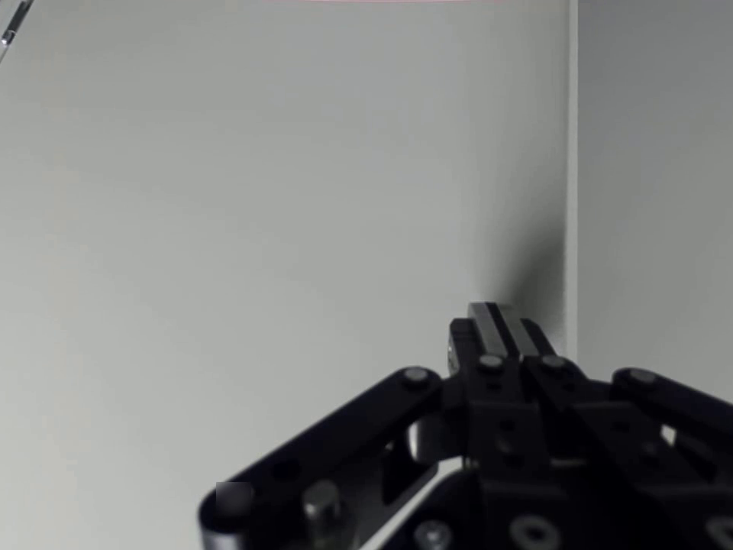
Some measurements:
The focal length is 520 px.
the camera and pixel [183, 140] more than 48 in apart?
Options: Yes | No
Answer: No
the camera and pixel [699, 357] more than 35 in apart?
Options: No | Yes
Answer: No
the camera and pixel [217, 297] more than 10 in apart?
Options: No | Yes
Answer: Yes
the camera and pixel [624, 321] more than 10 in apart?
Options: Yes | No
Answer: Yes
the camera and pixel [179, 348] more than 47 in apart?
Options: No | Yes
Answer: No
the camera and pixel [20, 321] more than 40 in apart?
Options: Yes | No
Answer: No
